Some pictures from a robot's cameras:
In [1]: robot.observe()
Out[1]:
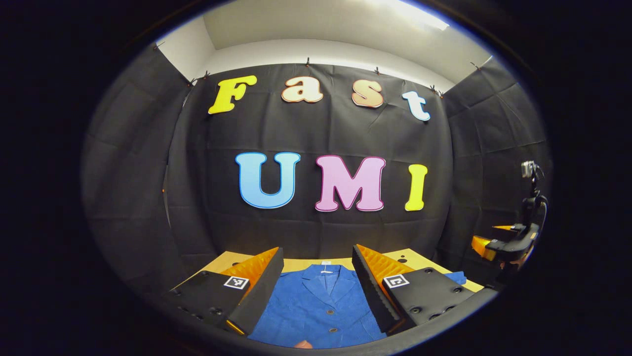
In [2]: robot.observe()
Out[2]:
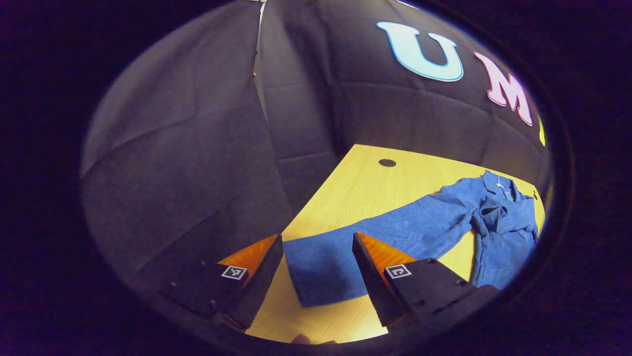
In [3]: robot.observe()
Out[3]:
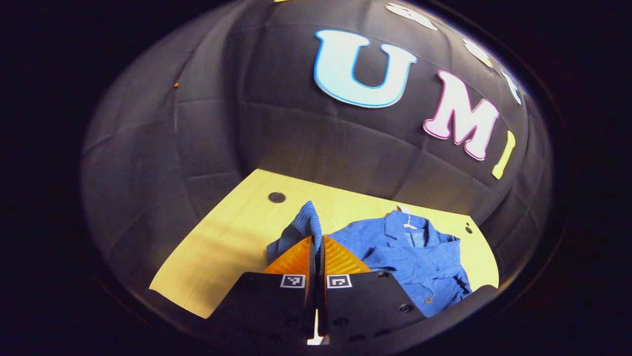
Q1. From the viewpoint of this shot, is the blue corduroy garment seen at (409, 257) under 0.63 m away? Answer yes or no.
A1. Yes

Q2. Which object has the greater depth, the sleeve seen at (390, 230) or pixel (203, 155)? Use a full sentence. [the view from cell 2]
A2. Between pixel (203, 155) and the sleeve seen at (390, 230), the one that lies farther from the camera is pixel (203, 155).

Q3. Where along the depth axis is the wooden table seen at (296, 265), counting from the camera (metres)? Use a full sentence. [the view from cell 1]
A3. Measured from the camera, the wooden table seen at (296, 265) is 0.708 m away.

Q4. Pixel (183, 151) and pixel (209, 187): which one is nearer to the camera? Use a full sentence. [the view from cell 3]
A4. When pixel (183, 151) and pixel (209, 187) are compared by distance to the camera, the closer is pixel (183, 151).

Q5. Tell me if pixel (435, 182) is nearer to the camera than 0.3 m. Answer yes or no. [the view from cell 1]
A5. No

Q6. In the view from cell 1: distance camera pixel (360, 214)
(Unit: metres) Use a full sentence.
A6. The camera sees pixel (360, 214) at a depth of 0.785 m.

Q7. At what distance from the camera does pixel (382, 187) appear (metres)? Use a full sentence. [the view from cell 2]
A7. In camera coordinates, pixel (382, 187) has a depth of 0.356 m.

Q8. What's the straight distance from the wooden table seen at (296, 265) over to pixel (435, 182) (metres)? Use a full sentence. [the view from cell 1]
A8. Taking depth into account, the wooden table seen at (296, 265) and pixel (435, 182) are 0.971 m apart.

